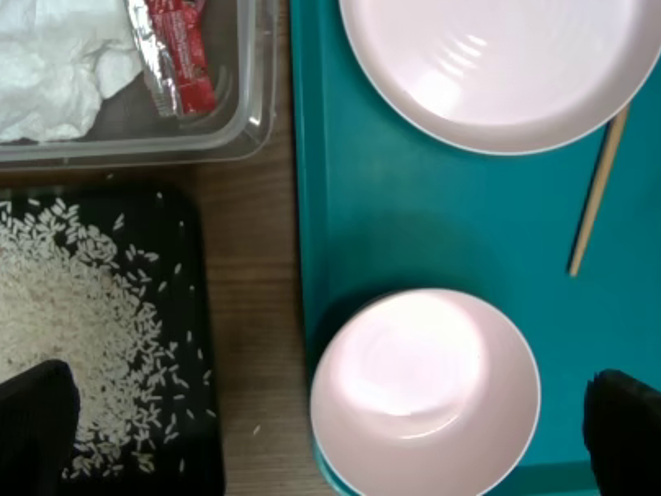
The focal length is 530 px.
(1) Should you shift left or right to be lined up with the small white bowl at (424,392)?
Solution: right
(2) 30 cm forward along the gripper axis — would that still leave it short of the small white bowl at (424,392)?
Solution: nope
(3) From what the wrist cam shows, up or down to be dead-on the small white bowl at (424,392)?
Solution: down
